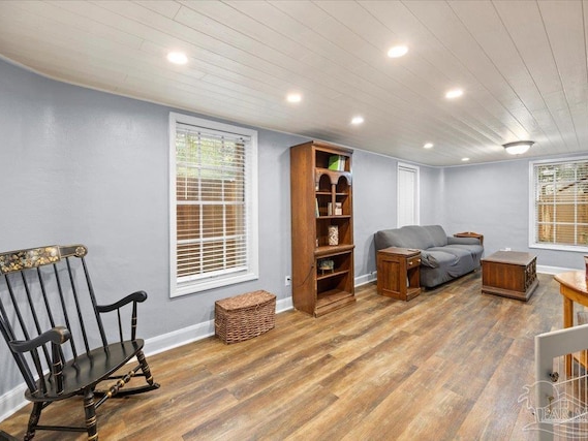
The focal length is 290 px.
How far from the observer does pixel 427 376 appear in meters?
2.35

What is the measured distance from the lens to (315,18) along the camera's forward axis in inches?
60.2

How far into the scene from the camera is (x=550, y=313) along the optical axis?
3.73 m

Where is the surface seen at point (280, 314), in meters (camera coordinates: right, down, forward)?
(-0.18, 1.22, 3.71)

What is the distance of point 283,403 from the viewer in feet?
6.63

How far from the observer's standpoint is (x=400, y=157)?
5907 mm

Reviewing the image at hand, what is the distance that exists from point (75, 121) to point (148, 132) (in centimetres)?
56

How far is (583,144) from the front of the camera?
15.7ft

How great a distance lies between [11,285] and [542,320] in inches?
206

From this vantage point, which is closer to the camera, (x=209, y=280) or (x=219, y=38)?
(x=219, y=38)

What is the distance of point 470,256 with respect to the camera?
565cm

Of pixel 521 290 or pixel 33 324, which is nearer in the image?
pixel 33 324

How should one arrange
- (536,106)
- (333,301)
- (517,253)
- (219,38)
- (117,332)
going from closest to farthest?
(219,38) → (117,332) → (536,106) → (333,301) → (517,253)

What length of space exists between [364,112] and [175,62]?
1.94 meters

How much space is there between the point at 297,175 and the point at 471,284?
3.75 meters

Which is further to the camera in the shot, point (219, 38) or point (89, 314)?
point (89, 314)

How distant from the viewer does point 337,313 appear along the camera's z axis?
3.73 metres

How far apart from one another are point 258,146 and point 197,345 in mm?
2360

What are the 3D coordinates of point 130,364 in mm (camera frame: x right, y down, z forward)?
(-1497, 1316, 2573)

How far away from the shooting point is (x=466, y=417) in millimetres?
1888

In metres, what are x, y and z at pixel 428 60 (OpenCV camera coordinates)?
(0.93, -1.11, 2.00)

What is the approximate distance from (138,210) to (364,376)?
2447 mm

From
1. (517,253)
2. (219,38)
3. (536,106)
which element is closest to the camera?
(219,38)
